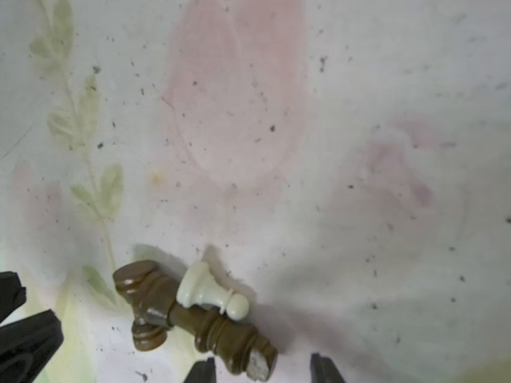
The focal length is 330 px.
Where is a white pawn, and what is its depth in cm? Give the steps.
Location: (198, 290)
Edge pixels: (184, 275), (235, 320)
Span in pixels = √((235 − 184)² + (320 − 275)²) = 68 px
Real span ≈ 2.3 cm
Depth = focal length × real span ÷ span in pixels = 330 × 2.3 ÷ 68 = 11.2 cm
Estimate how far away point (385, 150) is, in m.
0.089
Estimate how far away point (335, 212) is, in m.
0.098
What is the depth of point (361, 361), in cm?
10.3
